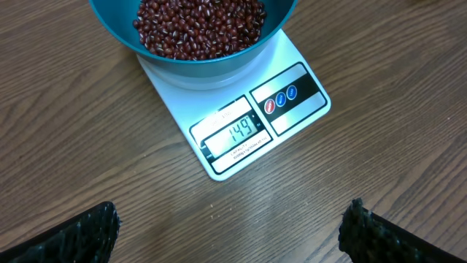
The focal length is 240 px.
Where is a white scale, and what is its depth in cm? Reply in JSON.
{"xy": [241, 109], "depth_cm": 24.4}
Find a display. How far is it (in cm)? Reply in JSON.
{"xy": [241, 130], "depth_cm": 24.2}
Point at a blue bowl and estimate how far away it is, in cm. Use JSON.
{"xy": [115, 11], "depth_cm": 20.1}
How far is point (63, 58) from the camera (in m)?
0.27
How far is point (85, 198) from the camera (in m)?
0.24
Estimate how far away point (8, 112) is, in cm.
25.5
